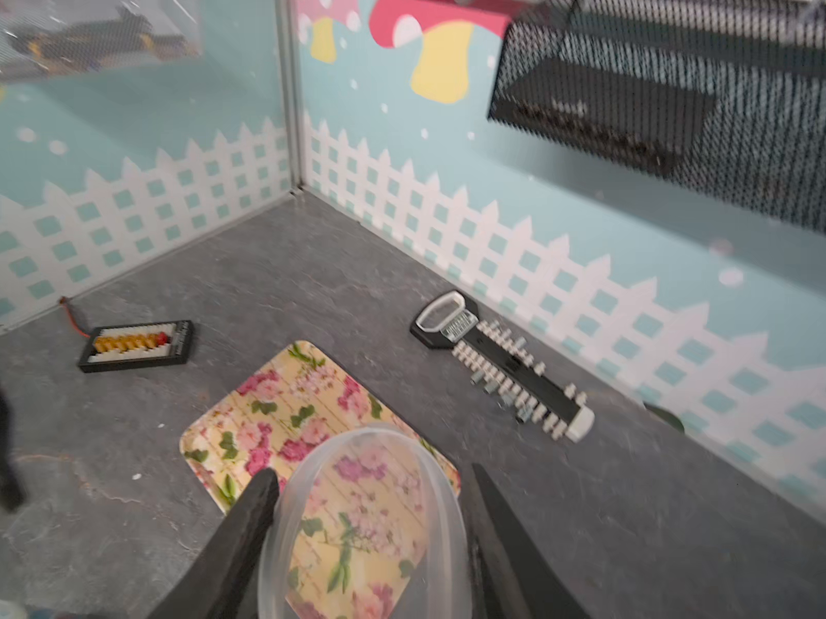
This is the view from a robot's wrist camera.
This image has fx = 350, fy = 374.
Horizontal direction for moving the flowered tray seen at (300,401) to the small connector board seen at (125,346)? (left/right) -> Left
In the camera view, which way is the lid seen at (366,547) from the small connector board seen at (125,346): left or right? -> Right
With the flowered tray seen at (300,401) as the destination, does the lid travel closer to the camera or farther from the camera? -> Farther
